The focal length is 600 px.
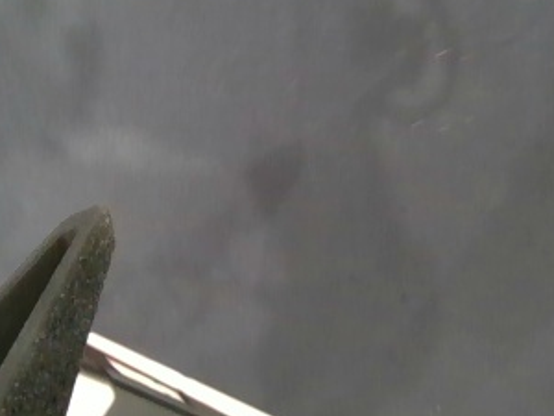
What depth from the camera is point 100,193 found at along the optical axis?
0.261 meters

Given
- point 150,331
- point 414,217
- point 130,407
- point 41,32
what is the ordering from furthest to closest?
1. point 130,407
2. point 150,331
3. point 414,217
4. point 41,32

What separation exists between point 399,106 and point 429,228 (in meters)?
0.067

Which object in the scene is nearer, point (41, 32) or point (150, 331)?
point (41, 32)

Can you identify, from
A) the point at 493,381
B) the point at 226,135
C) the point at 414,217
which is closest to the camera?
the point at 226,135

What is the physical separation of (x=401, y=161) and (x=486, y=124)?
0.038m

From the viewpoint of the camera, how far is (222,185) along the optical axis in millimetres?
262

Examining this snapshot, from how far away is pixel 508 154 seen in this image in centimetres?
26.4

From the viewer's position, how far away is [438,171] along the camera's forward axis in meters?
0.266

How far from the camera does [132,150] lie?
250 mm

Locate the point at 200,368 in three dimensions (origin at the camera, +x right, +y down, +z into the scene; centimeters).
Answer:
(-4.3, 9.1, 33.2)

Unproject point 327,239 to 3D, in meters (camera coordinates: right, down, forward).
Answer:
(0.024, 0.015, 0.284)

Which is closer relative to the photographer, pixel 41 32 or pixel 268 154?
pixel 41 32

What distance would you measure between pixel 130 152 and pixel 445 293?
174 millimetres

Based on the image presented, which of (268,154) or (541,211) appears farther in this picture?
(541,211)

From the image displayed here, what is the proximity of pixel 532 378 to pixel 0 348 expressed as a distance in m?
0.346

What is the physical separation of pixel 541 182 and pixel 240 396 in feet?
0.664

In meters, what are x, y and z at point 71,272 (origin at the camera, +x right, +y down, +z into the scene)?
(-0.035, 0.011, 0.101)

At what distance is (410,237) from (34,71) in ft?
0.583

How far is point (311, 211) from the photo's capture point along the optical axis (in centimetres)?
27.4

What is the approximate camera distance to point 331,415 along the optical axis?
366 mm

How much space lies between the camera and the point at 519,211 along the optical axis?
0.926ft

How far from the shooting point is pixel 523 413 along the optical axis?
38.0cm
